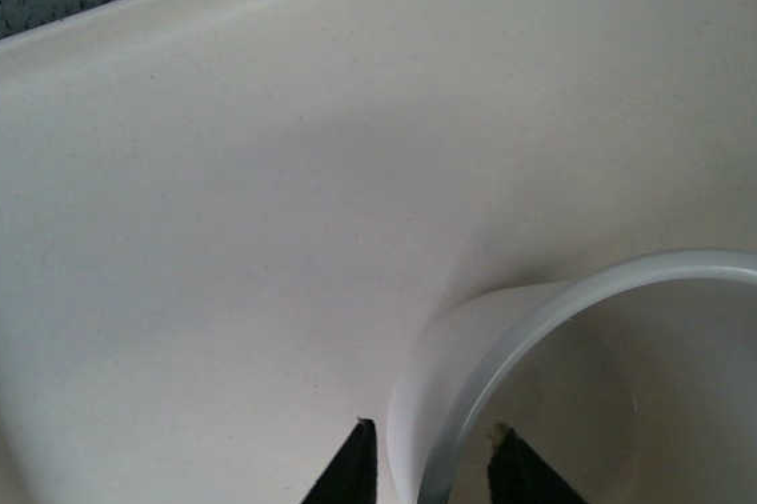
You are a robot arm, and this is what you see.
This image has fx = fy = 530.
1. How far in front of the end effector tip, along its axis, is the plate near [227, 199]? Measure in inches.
around 3.4 inches
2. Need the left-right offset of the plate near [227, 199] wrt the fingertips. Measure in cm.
left by 5.7 centimetres
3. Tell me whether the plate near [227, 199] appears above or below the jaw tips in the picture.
above
